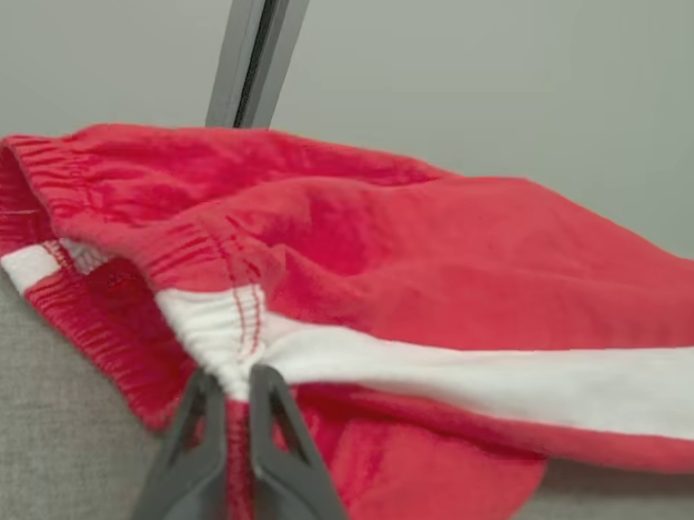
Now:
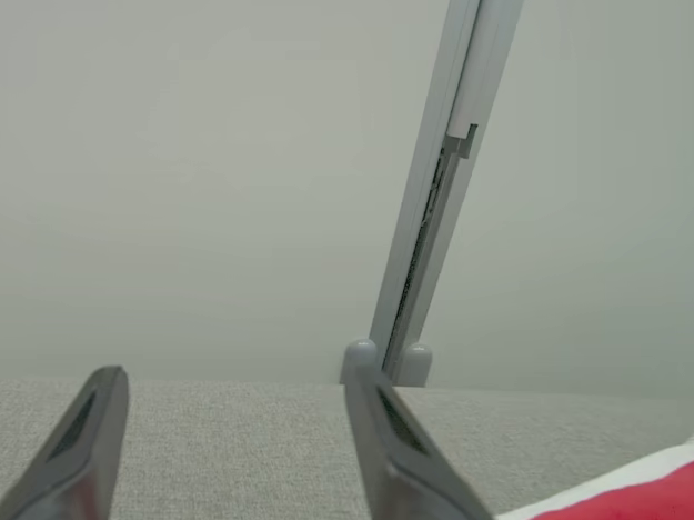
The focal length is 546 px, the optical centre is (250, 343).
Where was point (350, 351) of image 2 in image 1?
hidden
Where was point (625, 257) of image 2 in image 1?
[492, 76]
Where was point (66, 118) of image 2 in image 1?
out of view
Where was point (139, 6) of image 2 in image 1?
out of view
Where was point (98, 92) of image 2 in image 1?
out of view
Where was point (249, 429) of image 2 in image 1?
out of view
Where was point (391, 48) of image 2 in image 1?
out of view
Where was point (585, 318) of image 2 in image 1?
[441, 148]
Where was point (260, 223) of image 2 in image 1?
out of view
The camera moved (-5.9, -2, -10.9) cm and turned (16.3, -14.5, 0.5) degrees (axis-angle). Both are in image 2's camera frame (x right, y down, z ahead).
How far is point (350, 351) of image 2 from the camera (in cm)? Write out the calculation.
Same point in image 1: hidden, so can't triangulate
Depth ≈ 69.2 cm
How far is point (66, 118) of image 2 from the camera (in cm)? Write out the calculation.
Same point in image 1: out of view, so can't triangulate
Depth ≈ 53.4 cm
